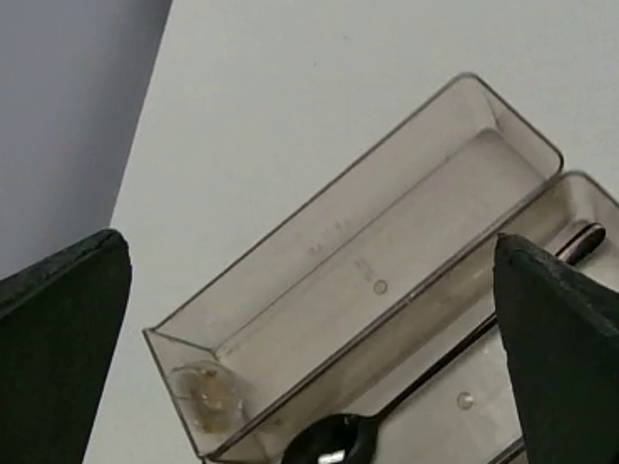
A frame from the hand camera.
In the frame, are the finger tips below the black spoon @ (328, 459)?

no

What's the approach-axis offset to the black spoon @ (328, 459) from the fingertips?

approximately 1.5 centimeters

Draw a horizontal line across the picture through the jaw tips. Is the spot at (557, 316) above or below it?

below

